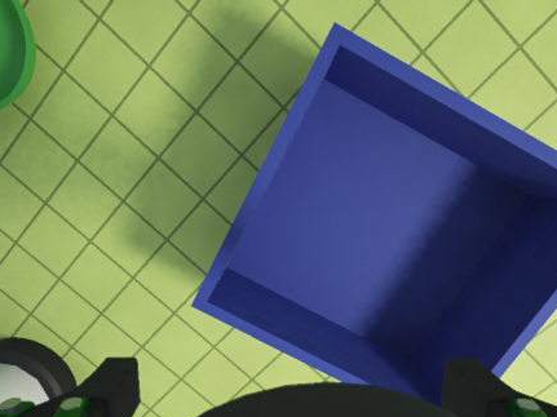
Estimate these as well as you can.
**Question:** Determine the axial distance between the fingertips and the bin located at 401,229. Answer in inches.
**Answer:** 5.0 in

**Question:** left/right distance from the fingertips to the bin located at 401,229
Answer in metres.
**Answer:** right: 0.084 m

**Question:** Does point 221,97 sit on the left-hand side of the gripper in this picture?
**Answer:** yep

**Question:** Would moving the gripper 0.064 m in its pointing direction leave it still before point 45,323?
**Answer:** yep

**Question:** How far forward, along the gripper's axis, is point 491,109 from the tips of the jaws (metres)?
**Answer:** 0.124 m

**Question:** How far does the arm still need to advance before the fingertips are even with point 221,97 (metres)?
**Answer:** 0.134 m

